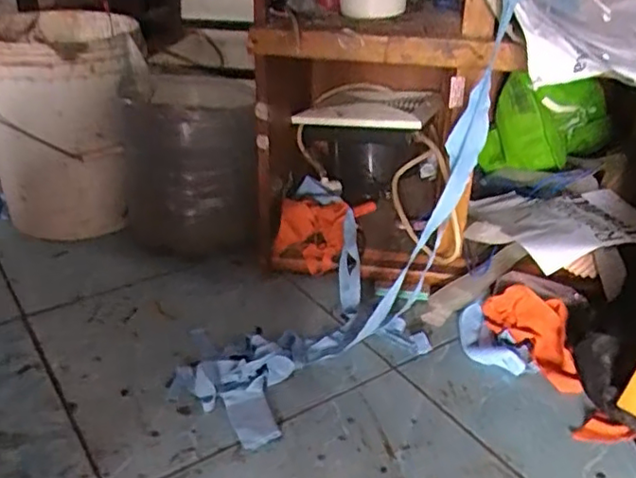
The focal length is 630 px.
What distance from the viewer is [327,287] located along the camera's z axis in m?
1.026

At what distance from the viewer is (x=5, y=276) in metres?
1.058

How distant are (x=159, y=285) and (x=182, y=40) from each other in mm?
1129

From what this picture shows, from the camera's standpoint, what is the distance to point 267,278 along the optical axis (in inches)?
40.89

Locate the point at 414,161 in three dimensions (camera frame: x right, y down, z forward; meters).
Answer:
(0.182, -0.147, 1.192)

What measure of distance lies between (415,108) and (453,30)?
296mm

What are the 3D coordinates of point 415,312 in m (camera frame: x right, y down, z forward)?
(0.157, 0.118, 1.009)

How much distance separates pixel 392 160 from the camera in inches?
46.32

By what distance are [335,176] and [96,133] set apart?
449mm

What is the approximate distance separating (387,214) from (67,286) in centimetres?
56.8

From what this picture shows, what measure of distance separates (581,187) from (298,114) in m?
0.506

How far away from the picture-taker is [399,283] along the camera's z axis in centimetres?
91.3

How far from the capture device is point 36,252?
111.6cm

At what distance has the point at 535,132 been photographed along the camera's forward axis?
46.29 inches

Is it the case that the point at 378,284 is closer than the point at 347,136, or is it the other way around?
the point at 378,284

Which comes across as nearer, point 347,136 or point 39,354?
point 39,354

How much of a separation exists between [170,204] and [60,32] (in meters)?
0.471

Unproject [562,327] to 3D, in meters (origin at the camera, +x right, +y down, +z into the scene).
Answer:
(0.349, 0.126, 0.903)

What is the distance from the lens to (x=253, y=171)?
1.007m

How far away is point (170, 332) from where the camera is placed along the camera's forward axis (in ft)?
3.100

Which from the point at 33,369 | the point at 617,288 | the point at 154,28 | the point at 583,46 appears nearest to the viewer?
the point at 583,46

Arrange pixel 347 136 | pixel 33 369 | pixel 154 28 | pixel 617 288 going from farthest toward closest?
1. pixel 154 28
2. pixel 347 136
3. pixel 617 288
4. pixel 33 369

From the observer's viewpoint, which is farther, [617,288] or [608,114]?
[608,114]
